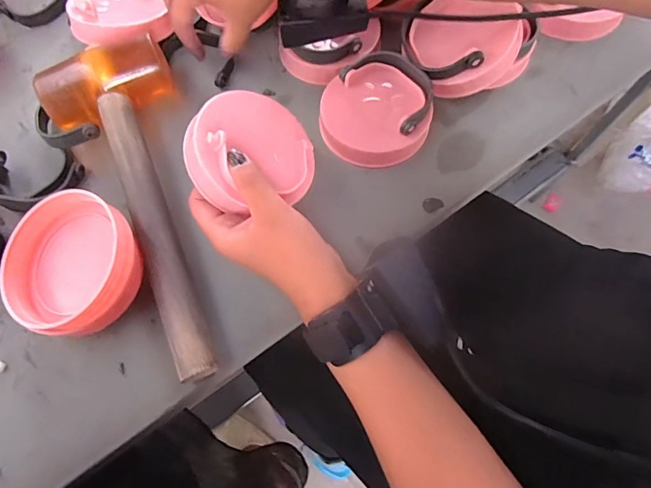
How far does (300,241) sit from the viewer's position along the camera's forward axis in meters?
0.27

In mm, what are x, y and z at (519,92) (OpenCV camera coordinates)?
(178, -140, 404)

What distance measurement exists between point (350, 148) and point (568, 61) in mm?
233

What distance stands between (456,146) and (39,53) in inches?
16.68

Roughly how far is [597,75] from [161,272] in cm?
41.7

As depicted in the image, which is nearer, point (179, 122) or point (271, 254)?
point (271, 254)

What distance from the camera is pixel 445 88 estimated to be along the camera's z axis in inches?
14.91

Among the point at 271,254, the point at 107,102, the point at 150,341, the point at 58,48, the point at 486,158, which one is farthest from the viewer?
the point at 58,48

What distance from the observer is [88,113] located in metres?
0.36

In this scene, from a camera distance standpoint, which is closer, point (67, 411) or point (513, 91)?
point (67, 411)

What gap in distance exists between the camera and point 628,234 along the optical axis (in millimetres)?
1115

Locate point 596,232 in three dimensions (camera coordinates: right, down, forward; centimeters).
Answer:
(67.8, -2.9, 111.1)

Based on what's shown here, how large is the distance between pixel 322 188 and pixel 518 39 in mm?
200

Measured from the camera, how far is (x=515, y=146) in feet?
1.25

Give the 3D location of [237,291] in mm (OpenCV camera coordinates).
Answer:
(-67, 36, 318)

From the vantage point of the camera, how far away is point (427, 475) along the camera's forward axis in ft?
0.89

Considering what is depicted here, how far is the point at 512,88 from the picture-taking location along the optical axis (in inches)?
15.92

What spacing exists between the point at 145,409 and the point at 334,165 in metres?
0.24

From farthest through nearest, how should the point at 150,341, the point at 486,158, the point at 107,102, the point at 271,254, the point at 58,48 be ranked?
the point at 58,48 > the point at 486,158 > the point at 107,102 > the point at 150,341 > the point at 271,254

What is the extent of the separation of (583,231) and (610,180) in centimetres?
14.7

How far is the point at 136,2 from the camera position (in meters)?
0.41

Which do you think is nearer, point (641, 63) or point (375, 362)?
point (375, 362)

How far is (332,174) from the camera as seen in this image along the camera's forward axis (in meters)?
0.36
